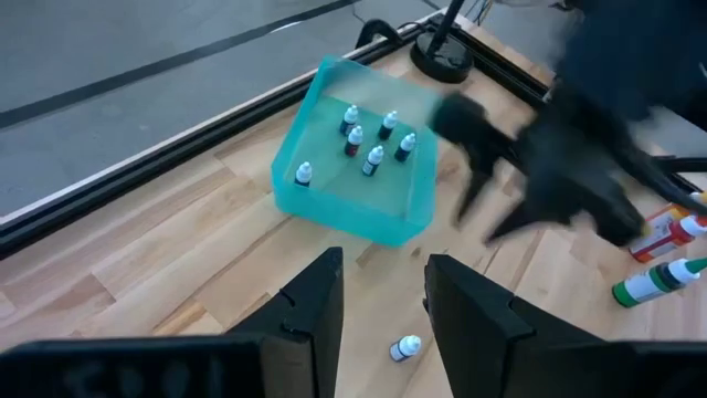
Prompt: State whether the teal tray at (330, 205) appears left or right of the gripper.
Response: left

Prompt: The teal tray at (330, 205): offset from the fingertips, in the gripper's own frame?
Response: left by 3.8 cm / down by 7.4 cm / forward by 25.3 cm

